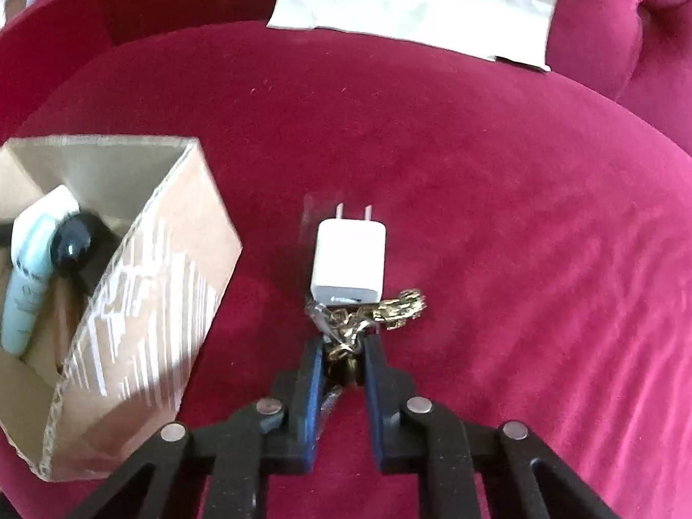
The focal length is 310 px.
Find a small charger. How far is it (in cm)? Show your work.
Location: (350, 248)
Endpoints: (345, 304), (351, 218)
Apparent size = √((351 − 345)² + (304 − 218)²) = 86 px
Actual size ≈ 3.2 cm
Depth = focal length × actual size / apparent size = 310 × 3.2 / 86 = 11.5 cm
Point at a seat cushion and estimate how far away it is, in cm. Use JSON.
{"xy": [575, 257], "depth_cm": 13.9}
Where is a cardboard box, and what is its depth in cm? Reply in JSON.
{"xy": [161, 220], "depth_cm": 8.5}
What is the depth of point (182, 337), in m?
0.10
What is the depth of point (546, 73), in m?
0.24
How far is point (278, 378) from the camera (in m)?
0.09
